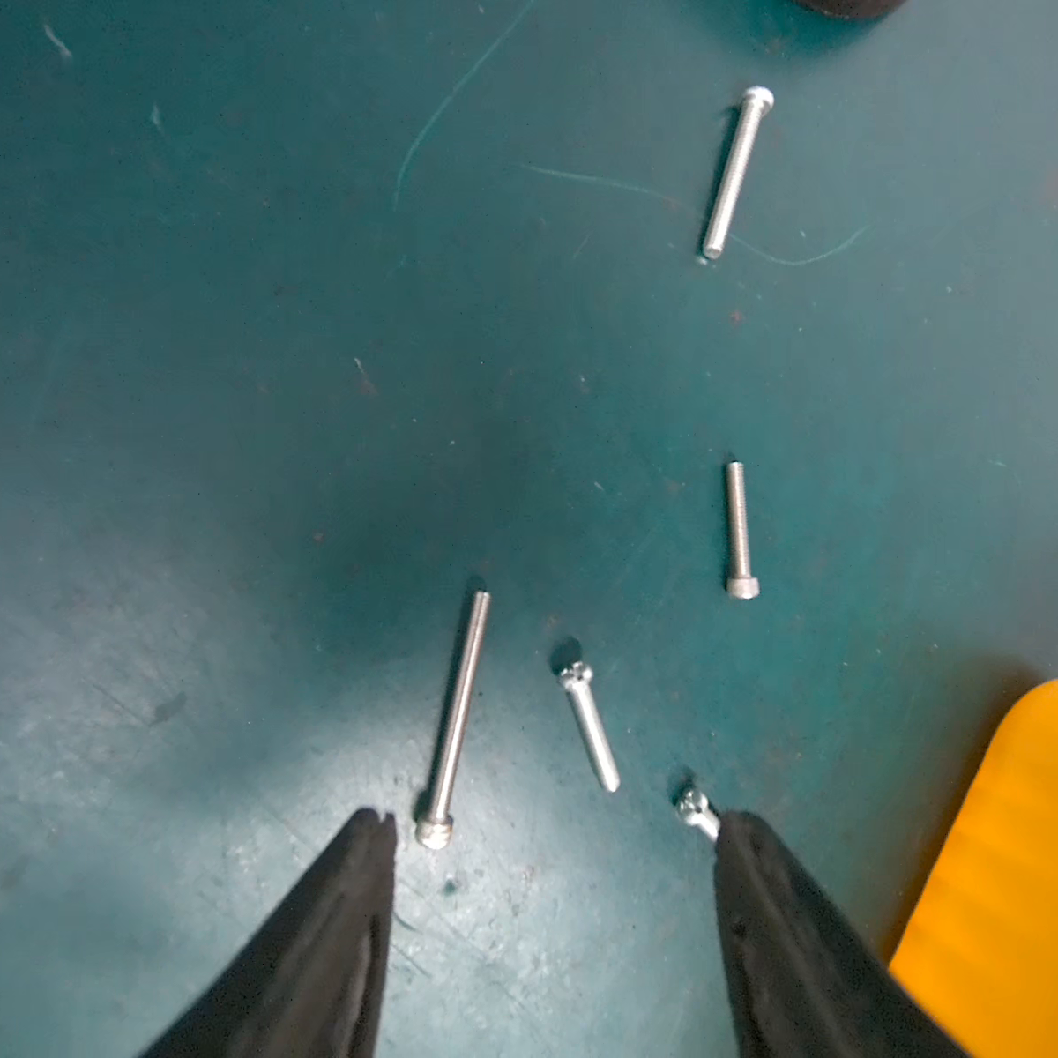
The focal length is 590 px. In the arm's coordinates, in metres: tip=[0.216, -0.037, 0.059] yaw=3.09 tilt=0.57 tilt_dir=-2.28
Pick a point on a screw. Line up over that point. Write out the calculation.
Screw: pixel (756, 100)
Spot straight below the gripper: (484, 735)
Gap right in the image ≈ 0.074 m
Gap up in the image ≈ 0.152 m
Image right, in the arm's axes = (cos(yaw), sin(yaw)) = (cos(3.09), sin(3.09)) = (-0.999, 0.052)
Image up, in the arm's axes = (-sin(yaw), cos(yaw)) = (-0.052, -0.999)
Move = gap right × image right + gap up × image up = 0.074 × (-0.999, 0.052) + 0.152 × (-0.052, -0.999) = (-0.082, -0.148) m
Target = tip + move = (0.216, -0.037) + (-0.082, -0.148) = (0.134, -0.185) m
Distance to move = √((-0.082)² + (-0.148)²) = 0.169 m
Lined up to begin with (within 0.02 m)? 0.169 ≥ 0.02, so no
